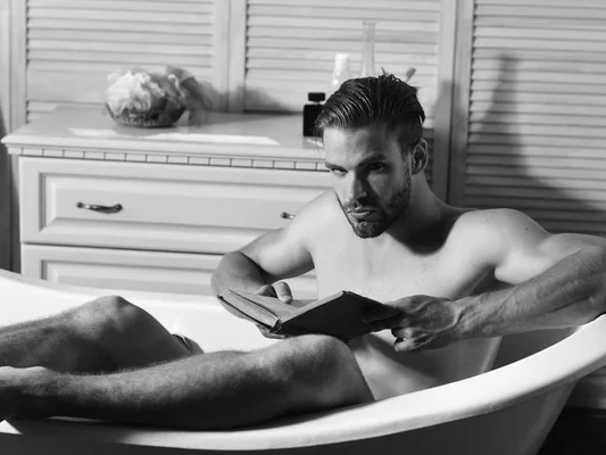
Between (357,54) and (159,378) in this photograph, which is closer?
(159,378)

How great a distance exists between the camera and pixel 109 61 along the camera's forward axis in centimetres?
320

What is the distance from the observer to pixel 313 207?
7.34ft

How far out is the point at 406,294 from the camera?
203 centimetres

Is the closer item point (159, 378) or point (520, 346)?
point (159, 378)

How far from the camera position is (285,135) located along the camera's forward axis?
290 centimetres

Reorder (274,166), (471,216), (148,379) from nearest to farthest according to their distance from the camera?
(148,379) → (471,216) → (274,166)

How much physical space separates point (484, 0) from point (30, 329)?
170cm

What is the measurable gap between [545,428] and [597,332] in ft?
0.64

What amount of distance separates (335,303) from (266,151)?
1126 mm

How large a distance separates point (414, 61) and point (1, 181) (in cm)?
127

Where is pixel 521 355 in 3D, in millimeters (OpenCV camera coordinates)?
(432, 253, 2186)

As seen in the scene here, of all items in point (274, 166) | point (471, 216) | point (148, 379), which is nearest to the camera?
point (148, 379)

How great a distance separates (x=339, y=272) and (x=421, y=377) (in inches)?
11.1

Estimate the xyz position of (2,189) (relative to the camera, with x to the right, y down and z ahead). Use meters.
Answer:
(-0.90, -0.11, 3.28)

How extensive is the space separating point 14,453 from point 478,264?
86 centimetres

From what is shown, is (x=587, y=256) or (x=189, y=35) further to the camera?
(x=189, y=35)

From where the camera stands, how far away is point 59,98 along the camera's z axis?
323 cm

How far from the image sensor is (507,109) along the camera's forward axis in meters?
3.08

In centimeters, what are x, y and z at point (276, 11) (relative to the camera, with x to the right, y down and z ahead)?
(-7, -61, 310)

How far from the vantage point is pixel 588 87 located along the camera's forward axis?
3054 millimetres

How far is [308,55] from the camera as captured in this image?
3133 millimetres

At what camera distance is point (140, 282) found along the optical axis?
9.55 ft
